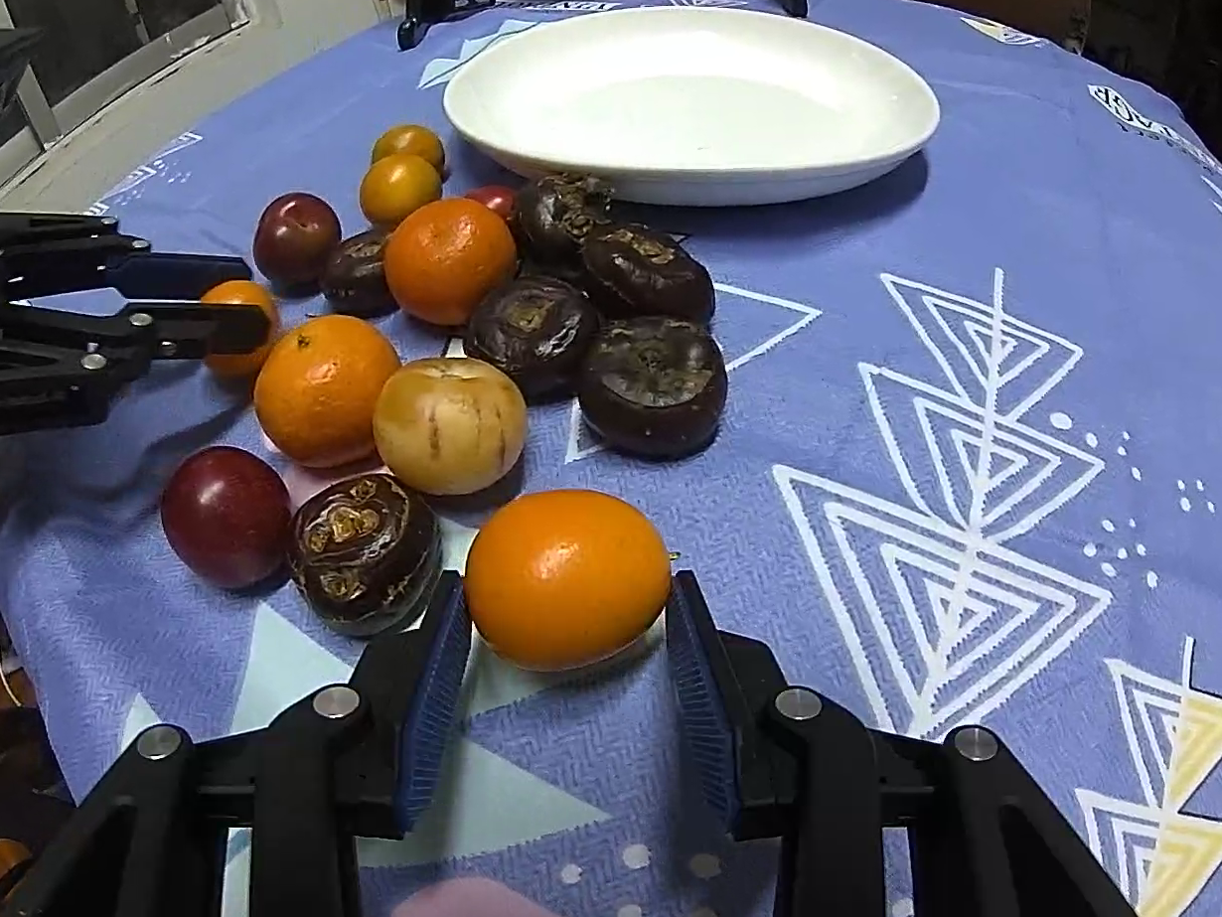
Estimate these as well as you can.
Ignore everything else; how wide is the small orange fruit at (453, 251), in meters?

I'd estimate 0.044 m.

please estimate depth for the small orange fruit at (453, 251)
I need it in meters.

It's about 0.189 m away.

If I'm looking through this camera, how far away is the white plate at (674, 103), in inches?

It's 11.8 in away.

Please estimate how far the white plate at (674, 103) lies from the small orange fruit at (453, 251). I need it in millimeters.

I get 192 mm.

